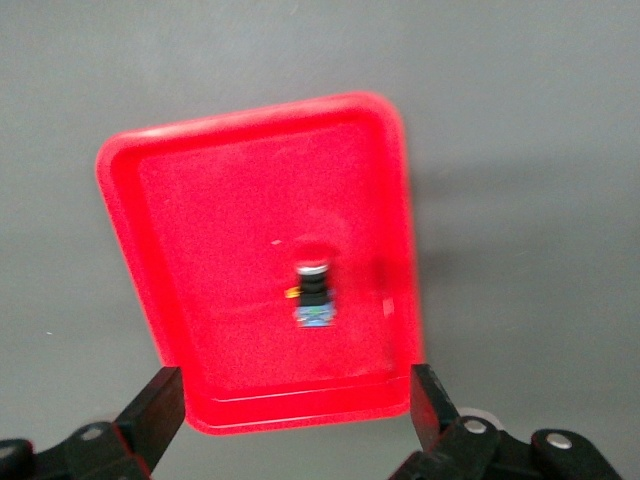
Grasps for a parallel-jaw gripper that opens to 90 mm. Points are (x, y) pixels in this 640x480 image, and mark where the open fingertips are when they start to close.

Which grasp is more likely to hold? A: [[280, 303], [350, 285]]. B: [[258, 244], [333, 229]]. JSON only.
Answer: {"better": "A", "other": "misses"}

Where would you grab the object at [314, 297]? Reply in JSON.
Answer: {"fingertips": [[280, 289], [342, 282]]}

